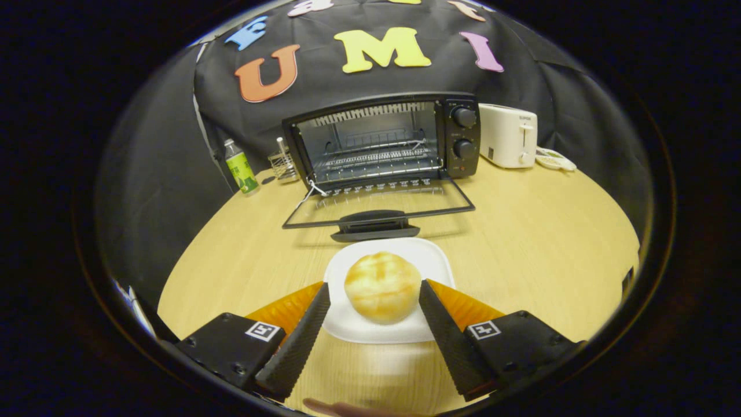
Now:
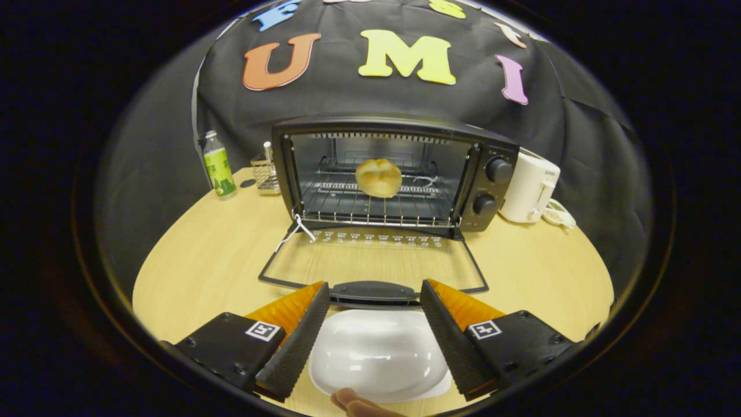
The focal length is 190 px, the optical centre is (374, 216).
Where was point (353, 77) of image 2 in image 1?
[340, 76]
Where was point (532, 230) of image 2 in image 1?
[529, 174]
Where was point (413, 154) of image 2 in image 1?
[405, 128]
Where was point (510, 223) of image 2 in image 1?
[504, 169]
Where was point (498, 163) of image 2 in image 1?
[459, 110]
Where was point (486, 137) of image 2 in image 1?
[444, 94]
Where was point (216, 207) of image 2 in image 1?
[243, 203]
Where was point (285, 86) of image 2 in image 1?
[282, 94]
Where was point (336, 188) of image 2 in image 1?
[342, 163]
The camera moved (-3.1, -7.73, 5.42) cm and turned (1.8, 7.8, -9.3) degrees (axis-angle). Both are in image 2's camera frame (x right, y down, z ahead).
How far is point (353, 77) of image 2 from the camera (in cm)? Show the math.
In image 1: (340, 76)
Lens distortion: too large to triangulate
Estimated depth ≈ 43.9 cm
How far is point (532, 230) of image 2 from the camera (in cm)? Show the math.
In image 1: (529, 174)
Lens distortion: too large to triangulate
Estimated depth ≈ 32.2 cm
